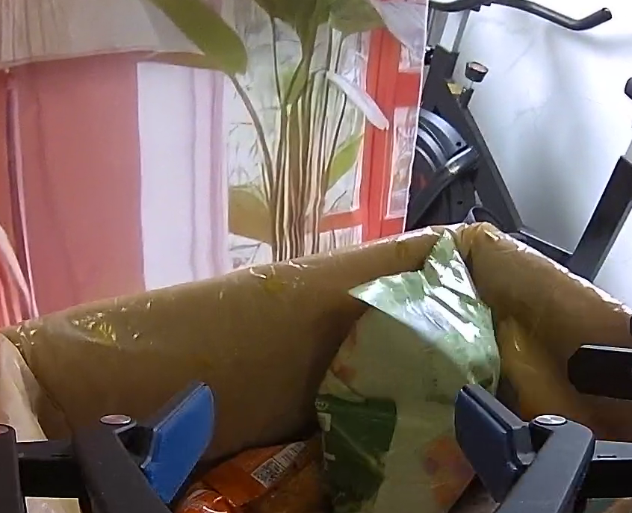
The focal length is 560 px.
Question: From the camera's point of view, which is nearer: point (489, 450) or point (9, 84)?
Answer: point (489, 450)

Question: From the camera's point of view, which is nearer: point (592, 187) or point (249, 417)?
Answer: point (249, 417)

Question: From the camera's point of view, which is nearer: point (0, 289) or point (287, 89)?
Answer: point (0, 289)

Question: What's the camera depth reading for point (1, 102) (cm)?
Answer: 32.3 cm

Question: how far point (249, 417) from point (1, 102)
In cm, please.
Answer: 26.1 cm

